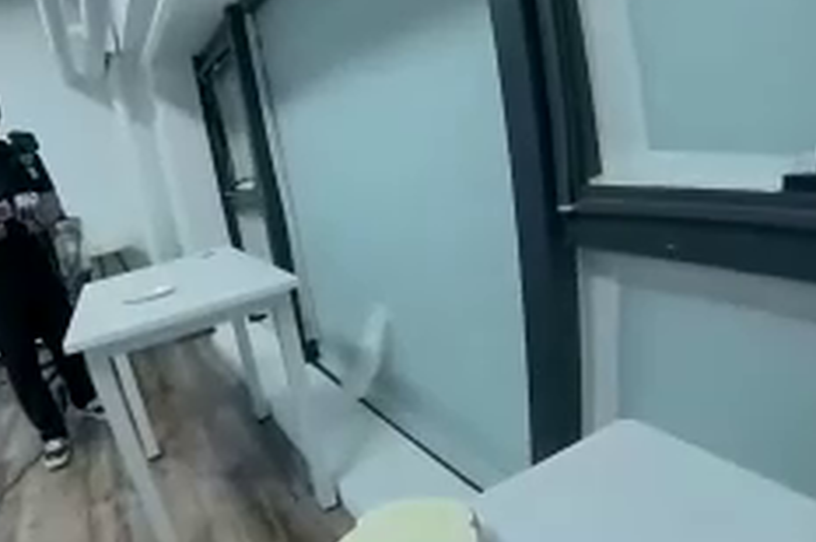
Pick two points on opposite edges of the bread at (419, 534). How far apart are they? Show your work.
Actual size ≈ 10.5 cm
Endpoints: (350, 529), (479, 540)
Apparent size = sqrt((479 - 350)^2 + (540 - 529)^2) = 129 px
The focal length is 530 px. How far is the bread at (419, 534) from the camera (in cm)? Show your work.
Depth = focal length * actual size / apparent size = 530 * 10.5 / 129 = 43.1 cm
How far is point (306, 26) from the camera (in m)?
1.683
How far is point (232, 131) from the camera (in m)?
2.763
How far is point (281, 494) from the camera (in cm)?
171.2
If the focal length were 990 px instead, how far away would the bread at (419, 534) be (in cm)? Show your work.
Depth = focal length * actual size / apparent size = 990 * 10.5 / 129 = 80.6 cm
